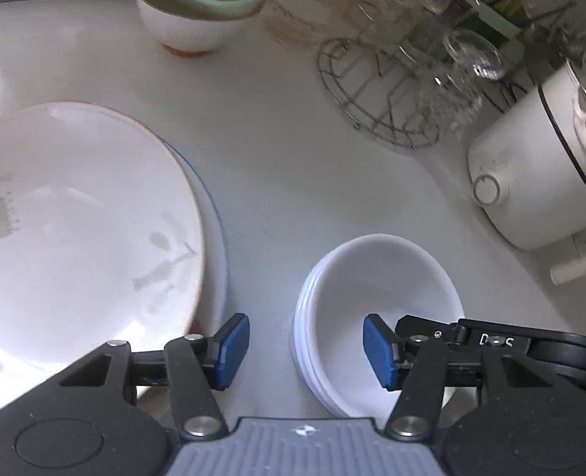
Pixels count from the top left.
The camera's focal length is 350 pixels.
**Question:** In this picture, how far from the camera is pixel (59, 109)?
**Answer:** 16.9 centimetres

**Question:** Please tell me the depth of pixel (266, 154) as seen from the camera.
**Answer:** 27.9 centimetres

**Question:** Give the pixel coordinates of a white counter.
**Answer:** (308, 180)

